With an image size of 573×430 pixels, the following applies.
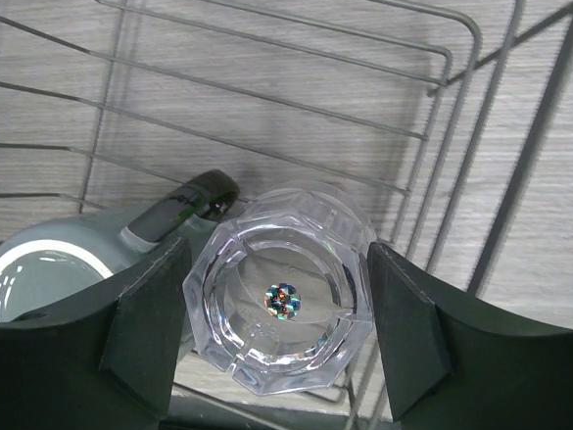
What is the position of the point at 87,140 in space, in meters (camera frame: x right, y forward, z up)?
(-0.136, 0.260, 0.051)

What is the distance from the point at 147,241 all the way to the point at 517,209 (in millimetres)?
200

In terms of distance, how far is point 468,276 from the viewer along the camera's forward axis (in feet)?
0.746

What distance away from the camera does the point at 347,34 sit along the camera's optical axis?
0.735 feet

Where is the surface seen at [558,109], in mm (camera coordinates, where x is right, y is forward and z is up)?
(152, 210, 59)

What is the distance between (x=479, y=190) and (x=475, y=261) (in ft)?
0.137

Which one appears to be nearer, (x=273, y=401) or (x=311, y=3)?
(x=311, y=3)

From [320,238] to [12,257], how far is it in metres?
0.120

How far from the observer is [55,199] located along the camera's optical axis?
0.883ft

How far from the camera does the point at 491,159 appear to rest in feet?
0.717

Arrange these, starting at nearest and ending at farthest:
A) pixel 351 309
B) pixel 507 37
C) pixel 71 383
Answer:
1. pixel 71 383
2. pixel 351 309
3. pixel 507 37

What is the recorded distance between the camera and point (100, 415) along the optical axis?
0.245 ft

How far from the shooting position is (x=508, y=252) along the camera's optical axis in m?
0.222

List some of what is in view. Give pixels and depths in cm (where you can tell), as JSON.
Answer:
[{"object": "mug", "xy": [42, 275], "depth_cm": 14.9}, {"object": "clear glass cup", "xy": [282, 300]}]

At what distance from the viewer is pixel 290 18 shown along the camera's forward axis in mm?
229

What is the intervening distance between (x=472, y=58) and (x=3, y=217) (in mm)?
332

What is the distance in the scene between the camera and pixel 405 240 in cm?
23.2

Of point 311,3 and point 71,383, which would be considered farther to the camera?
point 311,3
